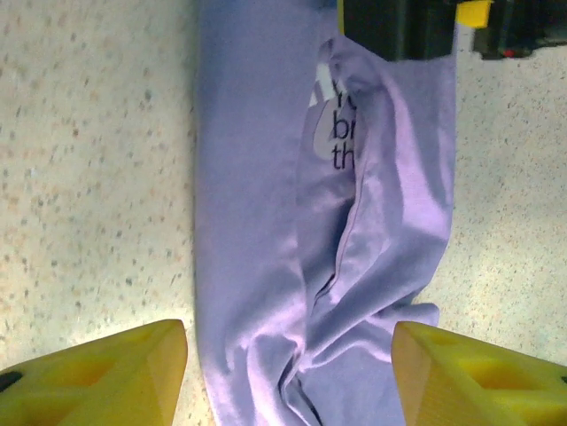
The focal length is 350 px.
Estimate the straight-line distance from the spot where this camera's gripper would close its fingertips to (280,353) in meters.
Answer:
0.153

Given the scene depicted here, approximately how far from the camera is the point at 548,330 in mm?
419

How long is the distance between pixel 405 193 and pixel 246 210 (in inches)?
4.76

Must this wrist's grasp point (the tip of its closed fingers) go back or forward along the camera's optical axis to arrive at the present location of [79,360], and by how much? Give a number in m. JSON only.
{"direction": "back", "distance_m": 0.022}

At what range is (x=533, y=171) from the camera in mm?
352

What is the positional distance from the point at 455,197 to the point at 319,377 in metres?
0.193

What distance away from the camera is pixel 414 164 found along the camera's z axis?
0.247 meters

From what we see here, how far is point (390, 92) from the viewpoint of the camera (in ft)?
0.752

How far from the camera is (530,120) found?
1.099ft

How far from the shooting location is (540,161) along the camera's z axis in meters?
0.354

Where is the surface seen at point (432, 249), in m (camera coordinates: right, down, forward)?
(0.120, 0.030, 0.275)

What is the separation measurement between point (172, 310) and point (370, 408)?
0.198m

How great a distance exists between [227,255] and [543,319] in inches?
16.29

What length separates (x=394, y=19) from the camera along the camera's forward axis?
0.141m

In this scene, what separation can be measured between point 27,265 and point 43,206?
0.032 metres

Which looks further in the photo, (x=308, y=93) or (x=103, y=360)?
(x=308, y=93)

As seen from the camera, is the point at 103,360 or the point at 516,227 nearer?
the point at 103,360

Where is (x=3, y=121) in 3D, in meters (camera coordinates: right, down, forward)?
(-0.132, -0.043, 0.161)

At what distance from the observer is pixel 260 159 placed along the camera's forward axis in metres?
0.204

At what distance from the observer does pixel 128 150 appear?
187mm

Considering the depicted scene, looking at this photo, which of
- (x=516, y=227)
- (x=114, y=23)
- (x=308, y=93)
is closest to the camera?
(x=114, y=23)

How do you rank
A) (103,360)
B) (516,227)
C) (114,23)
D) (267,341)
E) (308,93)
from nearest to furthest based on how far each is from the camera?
(103,360) → (114,23) → (308,93) → (267,341) → (516,227)

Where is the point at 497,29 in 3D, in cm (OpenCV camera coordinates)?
(7.9, -6.7, 12.6)

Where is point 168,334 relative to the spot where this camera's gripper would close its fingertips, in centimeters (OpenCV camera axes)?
(-2.9, -0.5, -1.1)

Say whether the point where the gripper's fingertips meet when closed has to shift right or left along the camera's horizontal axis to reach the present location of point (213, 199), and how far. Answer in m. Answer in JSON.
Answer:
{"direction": "left", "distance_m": 0.042}

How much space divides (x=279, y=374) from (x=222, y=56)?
0.205 m
